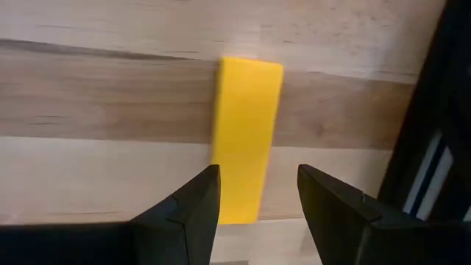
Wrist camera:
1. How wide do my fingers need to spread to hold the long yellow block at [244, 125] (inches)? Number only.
1.3
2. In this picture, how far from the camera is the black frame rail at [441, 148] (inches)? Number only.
5.6
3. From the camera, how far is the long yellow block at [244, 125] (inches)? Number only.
5.0
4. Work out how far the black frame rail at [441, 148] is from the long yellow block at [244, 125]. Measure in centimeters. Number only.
12.0
